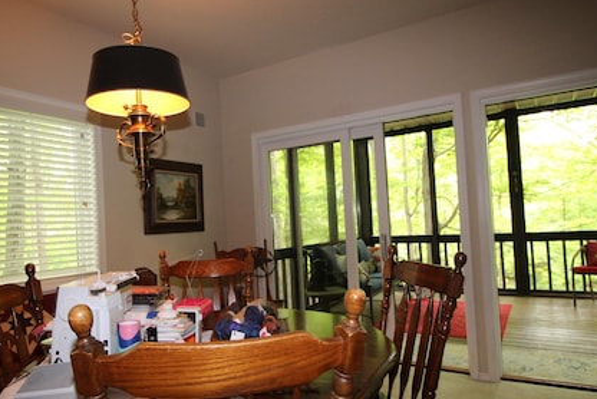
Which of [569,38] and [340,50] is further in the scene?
[340,50]

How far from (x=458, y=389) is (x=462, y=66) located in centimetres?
246

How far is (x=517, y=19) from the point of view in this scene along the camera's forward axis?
10.4ft

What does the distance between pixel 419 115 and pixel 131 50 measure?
2.60 metres

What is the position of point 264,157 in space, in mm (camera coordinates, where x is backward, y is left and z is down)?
(-4099, 374, -433)

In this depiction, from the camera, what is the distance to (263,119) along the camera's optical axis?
13.3ft

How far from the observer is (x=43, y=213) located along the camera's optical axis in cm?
255

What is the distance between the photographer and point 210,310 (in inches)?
70.1

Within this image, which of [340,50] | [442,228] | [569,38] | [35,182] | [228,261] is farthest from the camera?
[442,228]

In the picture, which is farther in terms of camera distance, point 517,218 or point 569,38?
point 517,218

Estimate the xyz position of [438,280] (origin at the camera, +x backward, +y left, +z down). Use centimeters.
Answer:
(-150, -50, 30)

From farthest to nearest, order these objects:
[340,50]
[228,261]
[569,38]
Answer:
[340,50], [569,38], [228,261]

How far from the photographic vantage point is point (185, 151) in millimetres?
3740

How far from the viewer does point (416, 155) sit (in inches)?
248

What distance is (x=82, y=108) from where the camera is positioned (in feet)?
9.30

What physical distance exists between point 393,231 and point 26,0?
141 inches

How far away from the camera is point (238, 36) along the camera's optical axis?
3361 mm

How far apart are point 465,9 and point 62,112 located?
3.16m

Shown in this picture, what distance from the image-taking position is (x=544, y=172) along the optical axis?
627 cm

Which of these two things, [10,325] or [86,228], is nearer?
[10,325]

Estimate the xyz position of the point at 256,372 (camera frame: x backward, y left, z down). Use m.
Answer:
(-0.63, 0.07, 0.29)

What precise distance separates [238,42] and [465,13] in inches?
71.2

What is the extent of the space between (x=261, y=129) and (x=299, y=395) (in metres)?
3.54
